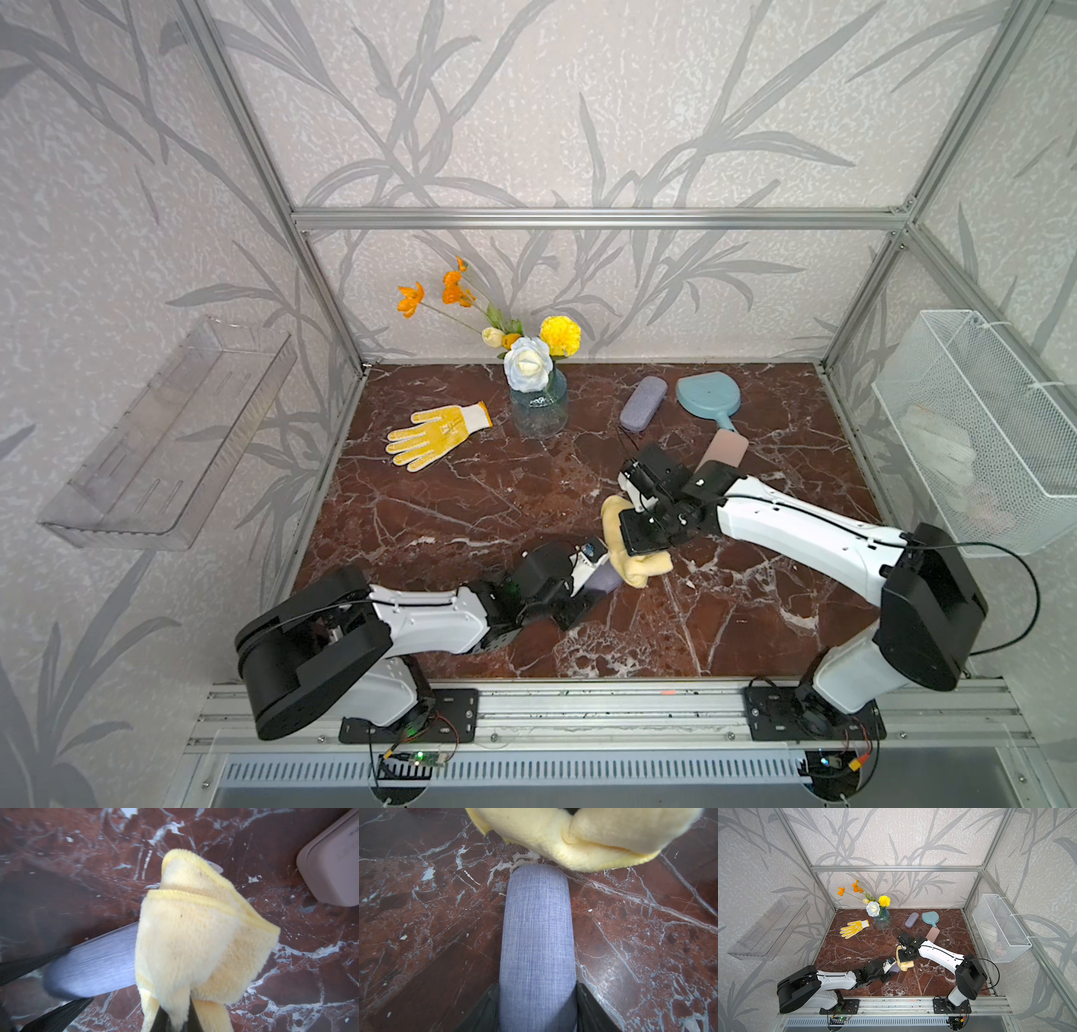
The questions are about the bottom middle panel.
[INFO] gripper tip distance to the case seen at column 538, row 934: 4.0cm.
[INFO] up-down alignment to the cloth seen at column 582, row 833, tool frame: 9.8cm up.
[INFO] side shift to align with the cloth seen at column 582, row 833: 2.9cm right.
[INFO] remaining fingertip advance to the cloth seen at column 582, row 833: 3.5cm.
